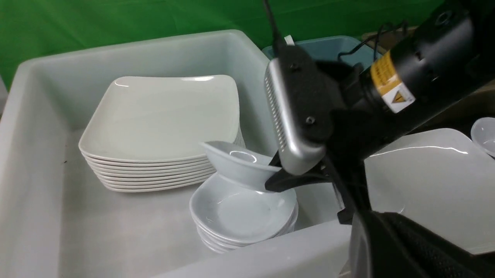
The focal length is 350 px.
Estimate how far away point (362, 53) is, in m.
0.778
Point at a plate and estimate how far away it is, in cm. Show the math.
Location: (169, 113)
Edge pixels: (90, 120), (238, 118)
Span in the image = sqrt((238 - 90)^2 + (120 - 118)^2) = 148 px
Real span ≈ 24.3 cm
Depth = focal length * real span / span in the image = 350 * 24.3 / 148 = 57.5 cm
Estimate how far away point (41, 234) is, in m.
0.451
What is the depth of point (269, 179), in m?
0.350
